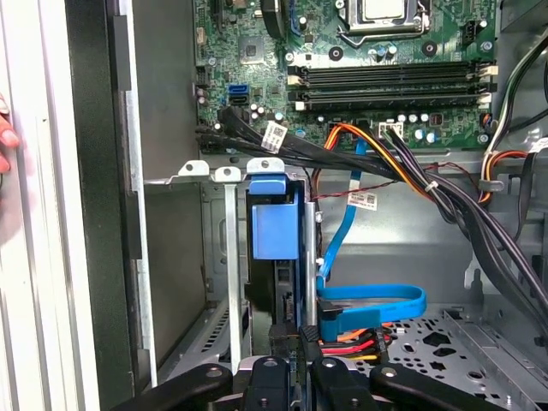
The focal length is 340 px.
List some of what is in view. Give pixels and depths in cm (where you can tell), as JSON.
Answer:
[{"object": "flat blue data cable", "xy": [379, 314]}, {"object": "metal drive cage", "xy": [219, 256], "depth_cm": 32.6}, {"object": "disk", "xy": [295, 266], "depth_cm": 16.8}, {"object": "green motherboard", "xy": [385, 50], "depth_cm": 27.6}]

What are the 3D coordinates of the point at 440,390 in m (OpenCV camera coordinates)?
(0.047, 0.050, 0.094)

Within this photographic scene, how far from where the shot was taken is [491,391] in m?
0.202

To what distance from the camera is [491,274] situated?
189 mm

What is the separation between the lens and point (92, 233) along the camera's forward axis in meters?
0.152

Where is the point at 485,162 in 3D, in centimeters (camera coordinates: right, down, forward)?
(16.8, -3.8, 26.6)

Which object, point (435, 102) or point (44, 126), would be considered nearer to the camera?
point (435, 102)

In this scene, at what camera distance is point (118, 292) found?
6.06 inches

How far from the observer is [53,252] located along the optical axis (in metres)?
0.350

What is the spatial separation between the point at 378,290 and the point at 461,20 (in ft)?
0.748

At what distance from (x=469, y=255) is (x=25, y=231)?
440mm

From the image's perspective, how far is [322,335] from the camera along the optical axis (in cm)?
16.8

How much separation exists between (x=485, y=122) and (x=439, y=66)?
2.26 inches

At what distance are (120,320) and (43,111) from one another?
0.924ft

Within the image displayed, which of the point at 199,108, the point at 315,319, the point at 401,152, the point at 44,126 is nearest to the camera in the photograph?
the point at 315,319

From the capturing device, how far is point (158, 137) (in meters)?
0.219

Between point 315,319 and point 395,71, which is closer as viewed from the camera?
point 315,319

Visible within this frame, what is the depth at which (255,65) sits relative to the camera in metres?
0.289
